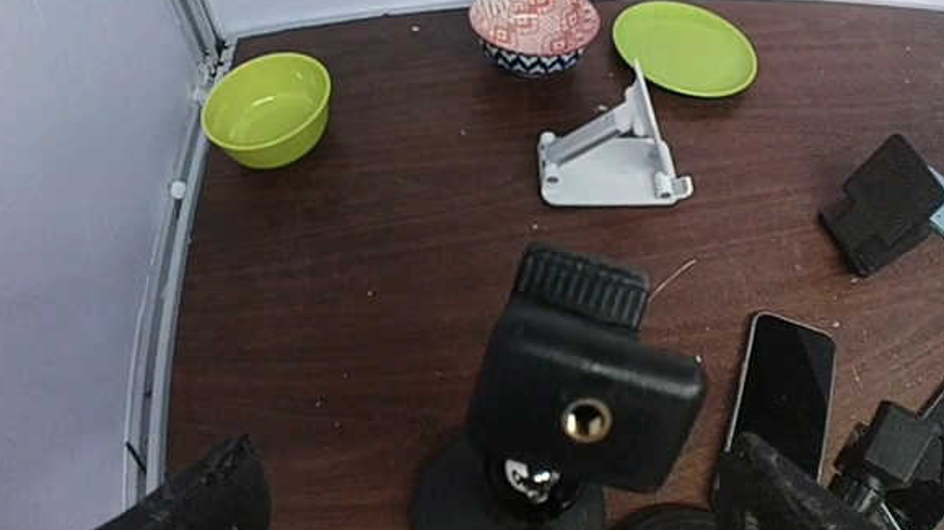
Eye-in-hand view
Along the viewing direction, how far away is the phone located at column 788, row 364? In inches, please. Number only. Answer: 12.9
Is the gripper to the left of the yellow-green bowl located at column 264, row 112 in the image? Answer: nope
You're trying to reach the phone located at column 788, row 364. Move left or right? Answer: right
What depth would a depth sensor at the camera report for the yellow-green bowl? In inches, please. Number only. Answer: 18.2
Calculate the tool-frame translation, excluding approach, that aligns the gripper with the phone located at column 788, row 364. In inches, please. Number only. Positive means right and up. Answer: (8.1, -6.2)
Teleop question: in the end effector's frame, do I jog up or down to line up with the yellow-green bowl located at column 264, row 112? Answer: down
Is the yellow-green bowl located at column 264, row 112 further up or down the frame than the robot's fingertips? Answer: up
